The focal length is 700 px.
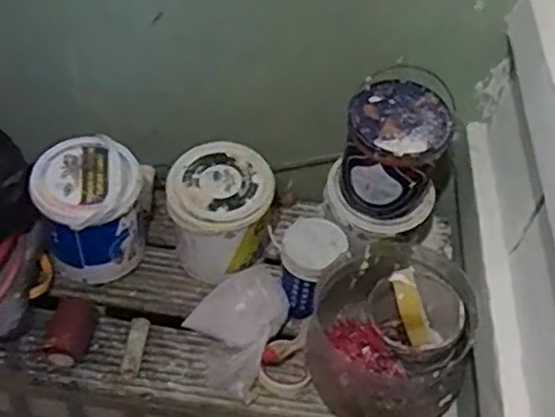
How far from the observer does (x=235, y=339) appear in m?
1.14

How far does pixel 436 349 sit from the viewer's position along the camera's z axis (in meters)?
1.04

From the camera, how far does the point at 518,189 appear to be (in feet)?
3.38

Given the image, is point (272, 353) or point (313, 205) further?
point (313, 205)

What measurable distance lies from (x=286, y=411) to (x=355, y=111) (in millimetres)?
479

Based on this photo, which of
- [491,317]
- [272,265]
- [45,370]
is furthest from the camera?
[272,265]

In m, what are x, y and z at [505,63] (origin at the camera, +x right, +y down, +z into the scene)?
(0.359, -0.228, 1.113)

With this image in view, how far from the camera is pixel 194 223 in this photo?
1.13m

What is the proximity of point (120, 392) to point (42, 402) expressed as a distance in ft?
0.46

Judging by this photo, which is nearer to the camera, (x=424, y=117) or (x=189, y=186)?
(x=424, y=117)

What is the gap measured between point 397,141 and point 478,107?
239 mm

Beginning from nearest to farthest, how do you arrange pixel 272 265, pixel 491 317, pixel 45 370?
pixel 491 317, pixel 45 370, pixel 272 265

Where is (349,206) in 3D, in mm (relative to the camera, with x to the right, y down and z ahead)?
(118, -3, 1147)

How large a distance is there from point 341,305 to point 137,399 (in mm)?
360

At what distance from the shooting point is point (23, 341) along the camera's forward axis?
1.12m

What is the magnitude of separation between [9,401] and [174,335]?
297 mm

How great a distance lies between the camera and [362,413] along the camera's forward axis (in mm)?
1010

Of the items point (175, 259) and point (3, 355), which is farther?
point (175, 259)

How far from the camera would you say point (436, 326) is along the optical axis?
1141 millimetres

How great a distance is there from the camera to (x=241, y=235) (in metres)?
1.17

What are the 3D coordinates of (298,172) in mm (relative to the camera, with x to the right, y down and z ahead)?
(40, -69, 1361)

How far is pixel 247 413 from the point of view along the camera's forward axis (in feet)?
3.60

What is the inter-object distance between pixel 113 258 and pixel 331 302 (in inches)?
15.07
